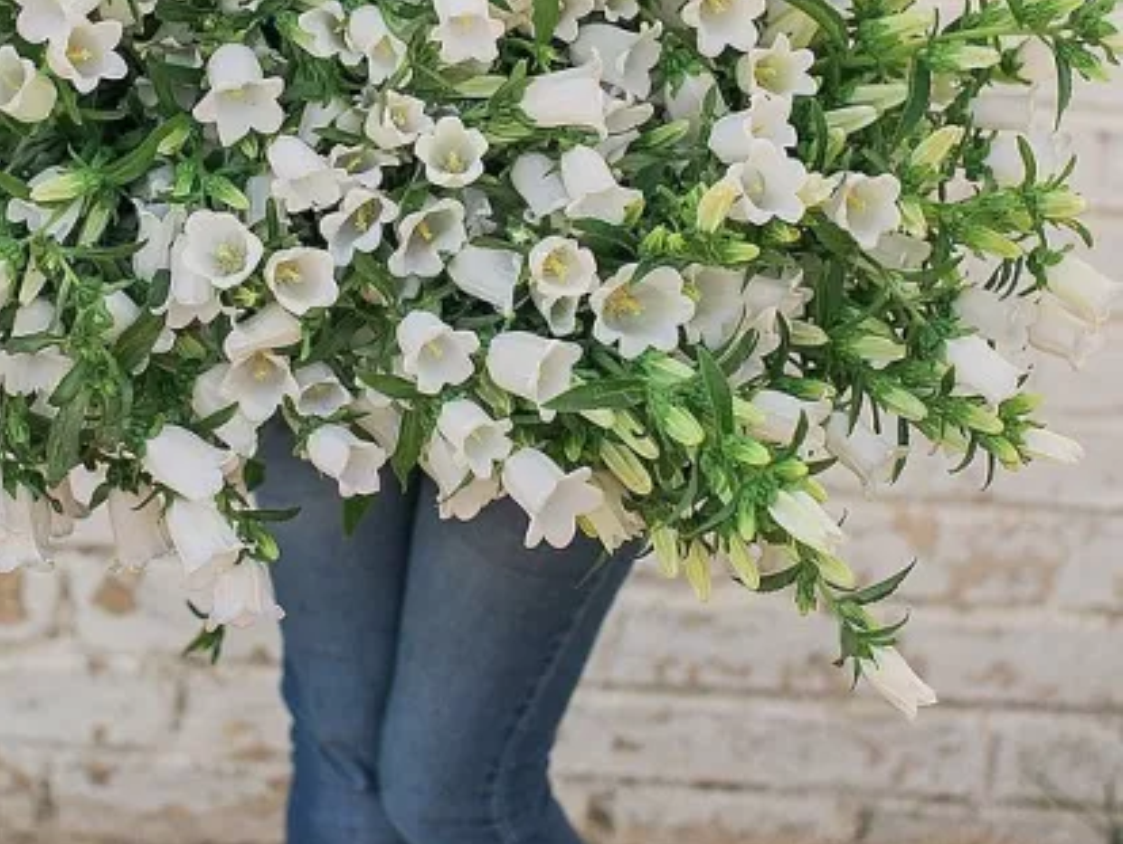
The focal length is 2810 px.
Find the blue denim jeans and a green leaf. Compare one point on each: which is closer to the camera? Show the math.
Blue denim jeans: pixel (429, 677), depth: about 268.7 cm
Green leaf: pixel (600, 397), depth: about 208.2 cm
Comparison: 208.2 < 268.7
Closer: green leaf
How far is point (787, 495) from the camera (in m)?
2.072
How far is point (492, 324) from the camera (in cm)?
213.3
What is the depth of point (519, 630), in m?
2.645
